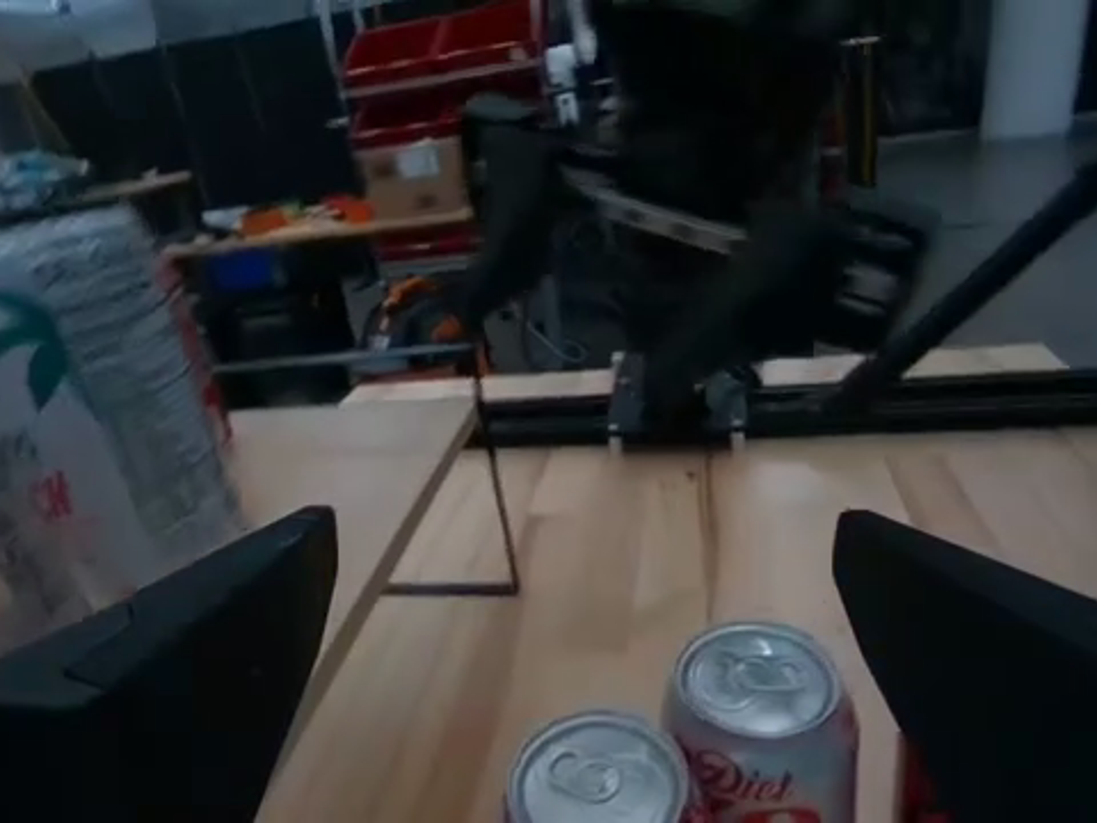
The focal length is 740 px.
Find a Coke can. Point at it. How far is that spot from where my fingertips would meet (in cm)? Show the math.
Where the fingertips would meet: at (594, 548), depth ≈ 11.0 cm
Coke can: at (757, 709), depth ≈ 24.2 cm
Ahead = object depth − fingertip depth = 24.2 − 11.0 = 13.2 cm
Right of the fingertips ≈ 6.6 cm
Down from the fingertips ≈ 7.7 cm
Distance = √(ahead² + right² + down²) = √(13.2² + 6.6² + 7.7²) = 16.6 cm
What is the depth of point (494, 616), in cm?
49.5
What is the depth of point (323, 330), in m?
2.964
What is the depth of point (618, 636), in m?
0.459
